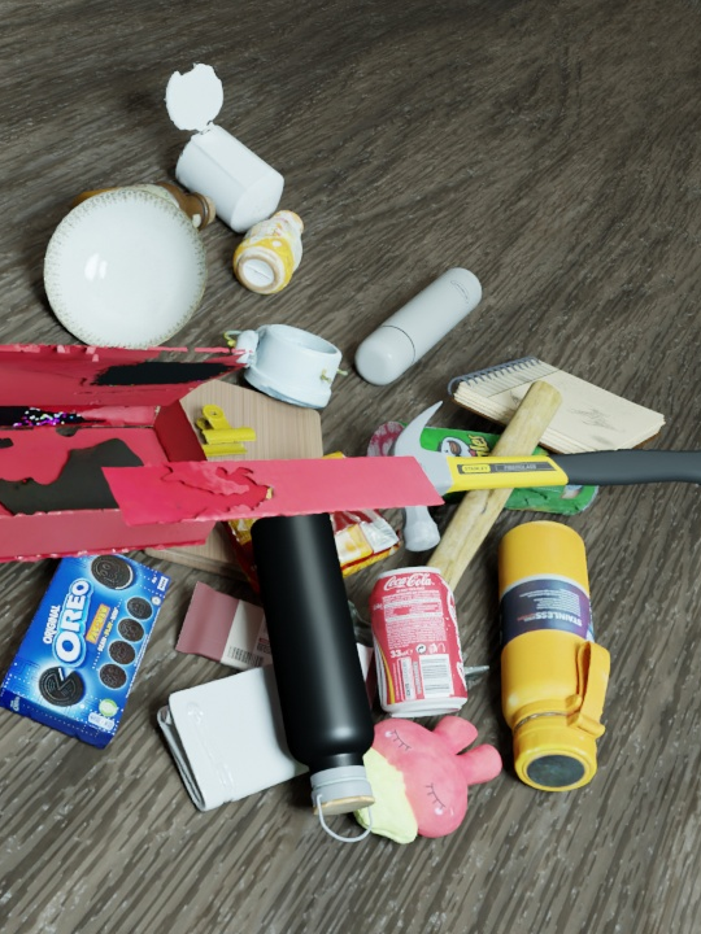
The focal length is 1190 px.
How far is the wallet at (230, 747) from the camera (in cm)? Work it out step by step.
Opposite edges: (170, 755), (280, 716)
True size parallel to the image plane: about 8.2 cm
Apparent size = sqrt((280 - 170)^2 + (755 - 716)^2) = 117 px
Distance from the camera = focal length * true size / apparent size = 1190 * 8.2 / 117 = 83.4 cm
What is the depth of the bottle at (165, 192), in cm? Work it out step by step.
Opposite edges: (78, 194), (214, 218)
True size parallel to the image plane: about 13.6 cm
Apparent size = sqrt((214 - 78)^2 + (218 - 194)^2) = 138 px
Distance from the camera = focal length * true size / apparent size = 1190 * 13.6 / 138 = 117.3 cm
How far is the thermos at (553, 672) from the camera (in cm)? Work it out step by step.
Opposite edges: (551, 521), (558, 791)
True size parallel to the image plane: about 22.0 cm
Apparent size = sqrt((558 - 551)^2 + (791 - 521)^2) = 270 px
Distance from the camera = focal length * true size / apparent size = 1190 * 22.0 / 270 = 97.0 cm
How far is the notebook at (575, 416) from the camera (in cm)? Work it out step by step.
Opposite edges: (469, 373), (635, 446)
True size parallel to the image plane: about 18.3 cm
Apparent size = sqrt((635 - 469)^2 + (446 - 373)^2) = 181 px
Distance from the camera = focal length * true size / apparent size = 1190 * 18.3 / 181 = 120.3 cm
